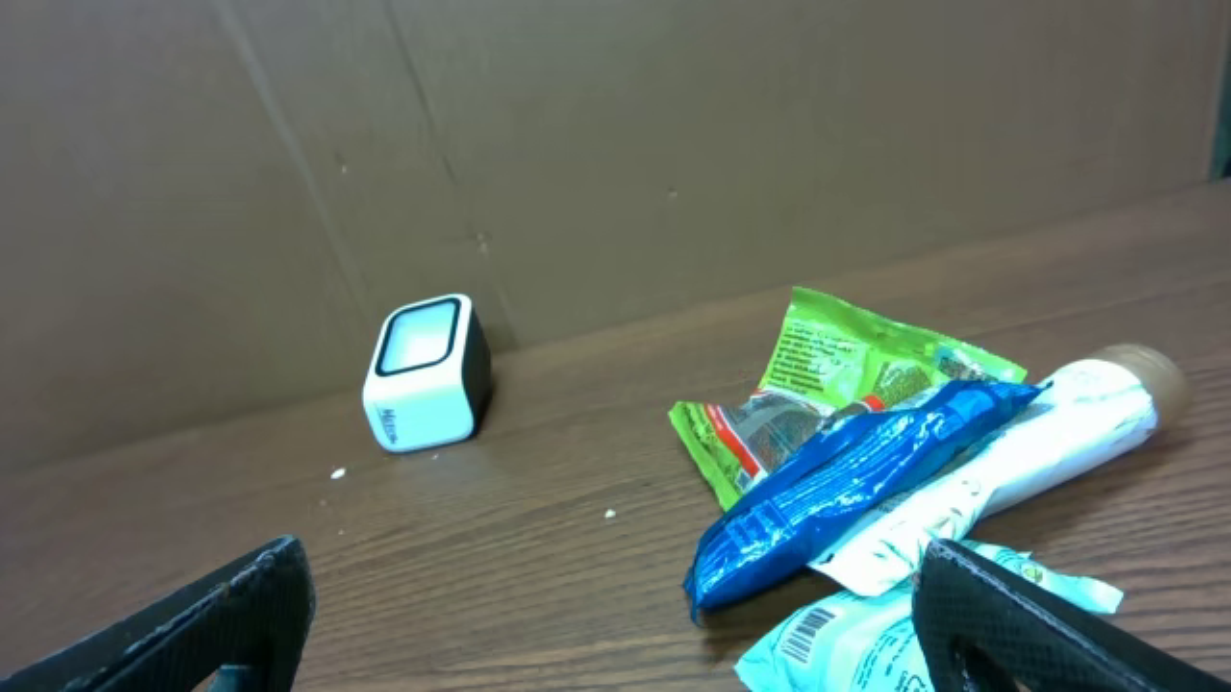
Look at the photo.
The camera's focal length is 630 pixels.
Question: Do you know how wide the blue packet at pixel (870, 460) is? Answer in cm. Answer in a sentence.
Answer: A grasp on the blue packet at pixel (870, 460) requires a jaw opening of about 4.4 cm.

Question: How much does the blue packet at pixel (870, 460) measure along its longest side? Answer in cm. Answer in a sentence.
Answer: The length of the blue packet at pixel (870, 460) is about 17.0 cm.

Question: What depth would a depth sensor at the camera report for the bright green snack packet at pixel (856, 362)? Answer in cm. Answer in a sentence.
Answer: The z-distance from the camera to the bright green snack packet at pixel (856, 362) is 38.4 cm.

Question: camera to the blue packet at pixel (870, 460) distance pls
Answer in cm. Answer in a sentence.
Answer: Along the camera's viewing axis, the blue packet at pixel (870, 460) is 28.7 cm out.

